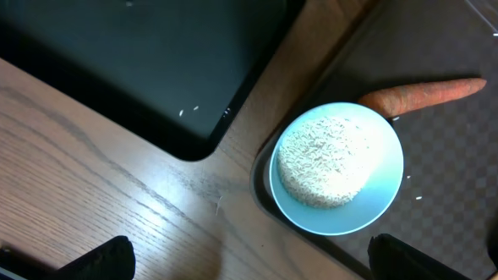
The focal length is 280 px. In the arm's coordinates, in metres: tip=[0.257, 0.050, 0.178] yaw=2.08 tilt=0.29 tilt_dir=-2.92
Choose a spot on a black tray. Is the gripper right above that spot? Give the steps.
Black tray: pixel (147, 68)
Where the gripper would land: (233, 153)
Error right in the picture ≈ -0.080 m
Error up in the picture ≈ 0.084 m
Picture right, in the arm's axes = (cos(yaw), sin(yaw)) = (cos(2.08), sin(2.08)) = (-0.487, 0.873)
Picture up, in the arm's axes = (-sin(yaw), cos(yaw)) = (-0.873, -0.487)
Move = error right × picture right + error up × picture up = -0.080 × (-0.487, 0.873) + 0.084 × (-0.873, -0.487) = (-0.034, -0.111) m
Target = tip + move = (0.257, 0.050) + (-0.034, -0.111) = (0.223, -0.061) m
Distance to move = √((-0.034)² + (-0.111)²) = 0.116 m
Lined up (within 0.02 m)? 0.116 ≥ 0.02, so no
